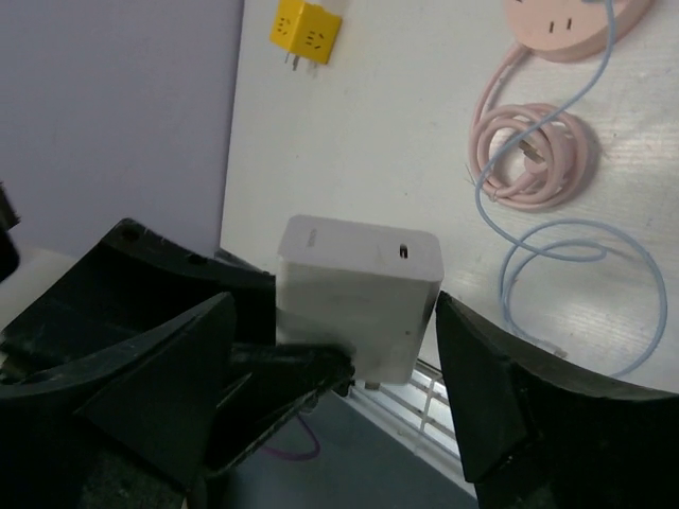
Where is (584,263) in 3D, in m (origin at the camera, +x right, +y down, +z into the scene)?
(0.184, 0.009, 0.322)

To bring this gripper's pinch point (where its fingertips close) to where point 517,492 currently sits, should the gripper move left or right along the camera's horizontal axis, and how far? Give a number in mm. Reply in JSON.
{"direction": "right", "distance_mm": 37}

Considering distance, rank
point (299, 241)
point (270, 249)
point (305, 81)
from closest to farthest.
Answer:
point (299, 241)
point (305, 81)
point (270, 249)

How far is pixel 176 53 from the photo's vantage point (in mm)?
647

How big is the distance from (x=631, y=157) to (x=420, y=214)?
7.56 inches

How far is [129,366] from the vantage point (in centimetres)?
8.3

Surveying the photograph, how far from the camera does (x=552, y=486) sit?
0.066 meters

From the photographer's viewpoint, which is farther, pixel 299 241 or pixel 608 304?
pixel 608 304

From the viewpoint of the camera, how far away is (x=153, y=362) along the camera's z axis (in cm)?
8.9

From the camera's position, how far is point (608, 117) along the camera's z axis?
30.7cm

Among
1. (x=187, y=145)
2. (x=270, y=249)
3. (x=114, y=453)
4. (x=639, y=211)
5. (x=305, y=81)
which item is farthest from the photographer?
(x=187, y=145)

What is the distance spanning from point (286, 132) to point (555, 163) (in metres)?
0.404

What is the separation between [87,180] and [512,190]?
1.919ft

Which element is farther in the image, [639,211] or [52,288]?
[639,211]

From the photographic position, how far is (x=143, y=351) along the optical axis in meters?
0.091

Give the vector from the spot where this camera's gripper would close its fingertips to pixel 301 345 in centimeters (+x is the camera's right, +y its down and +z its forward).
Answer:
(-1.2, 1.5, 0.3)

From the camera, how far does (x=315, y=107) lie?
1.827ft

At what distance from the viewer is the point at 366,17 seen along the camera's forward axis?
1.593 feet

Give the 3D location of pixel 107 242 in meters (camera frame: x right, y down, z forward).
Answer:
(-0.107, -0.004, 0.185)

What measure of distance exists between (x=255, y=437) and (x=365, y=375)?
0.176 ft

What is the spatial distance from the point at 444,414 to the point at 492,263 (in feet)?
0.529

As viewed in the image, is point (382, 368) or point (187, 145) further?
point (187, 145)

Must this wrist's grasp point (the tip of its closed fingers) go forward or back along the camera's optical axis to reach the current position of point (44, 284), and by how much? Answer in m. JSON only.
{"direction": "forward", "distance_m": 0.025}

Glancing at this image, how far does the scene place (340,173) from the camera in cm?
52.6

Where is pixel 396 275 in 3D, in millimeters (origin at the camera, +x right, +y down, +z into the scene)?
(15, 7, 133)

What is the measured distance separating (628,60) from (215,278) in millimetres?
321

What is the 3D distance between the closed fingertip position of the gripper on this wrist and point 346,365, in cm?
2.4
